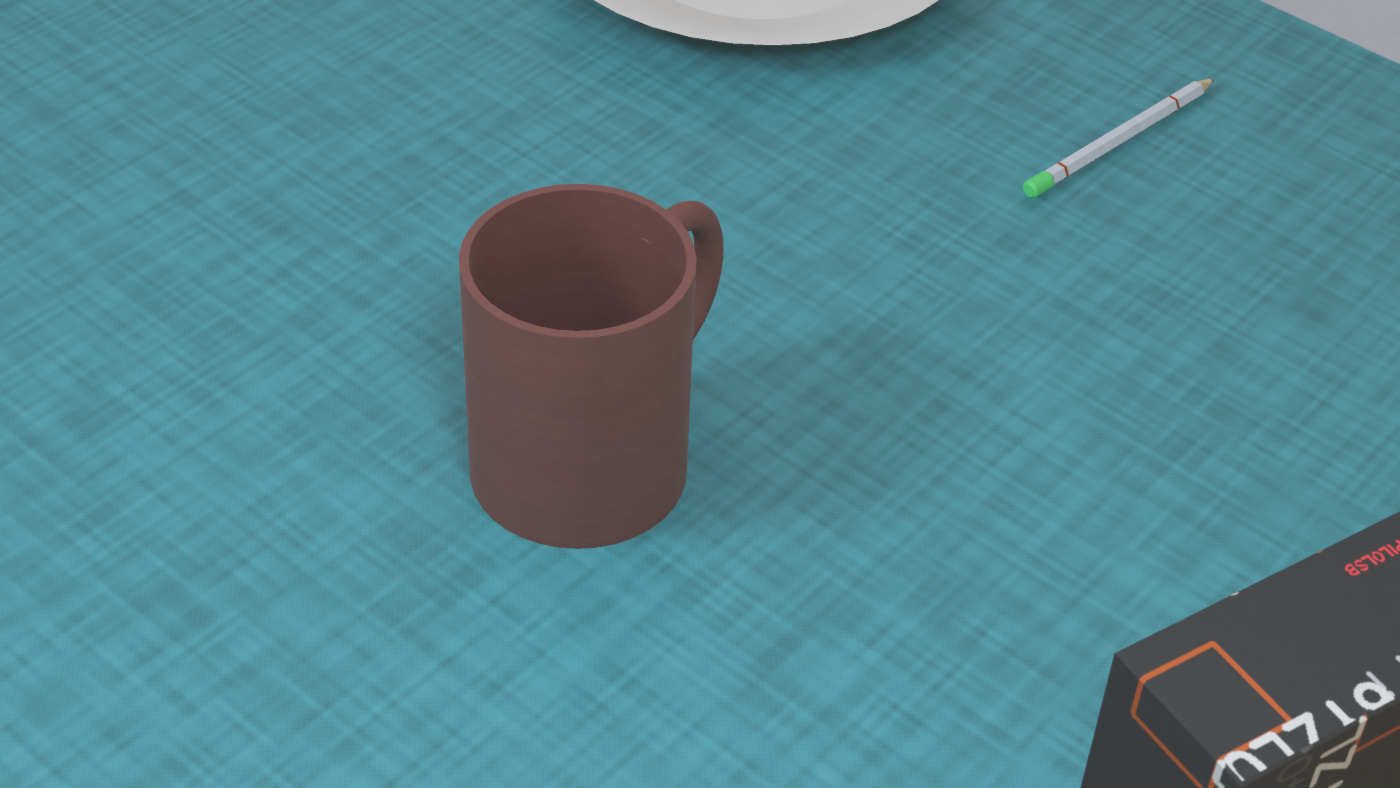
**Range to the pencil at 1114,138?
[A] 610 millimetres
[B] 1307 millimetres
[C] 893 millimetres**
[C]

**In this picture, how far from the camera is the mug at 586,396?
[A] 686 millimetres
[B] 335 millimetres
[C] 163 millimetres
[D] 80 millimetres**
[A]

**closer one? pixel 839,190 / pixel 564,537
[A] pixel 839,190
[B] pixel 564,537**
[B]

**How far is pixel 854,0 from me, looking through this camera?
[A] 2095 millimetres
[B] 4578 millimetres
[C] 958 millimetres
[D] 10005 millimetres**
[C]

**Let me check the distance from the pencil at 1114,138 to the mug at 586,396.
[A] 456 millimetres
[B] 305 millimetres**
[B]

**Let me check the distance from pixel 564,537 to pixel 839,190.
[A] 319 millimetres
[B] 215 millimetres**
[B]

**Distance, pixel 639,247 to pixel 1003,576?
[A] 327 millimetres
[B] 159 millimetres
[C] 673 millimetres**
[B]

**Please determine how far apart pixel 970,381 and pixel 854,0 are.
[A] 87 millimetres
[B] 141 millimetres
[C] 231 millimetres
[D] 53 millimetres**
[C]

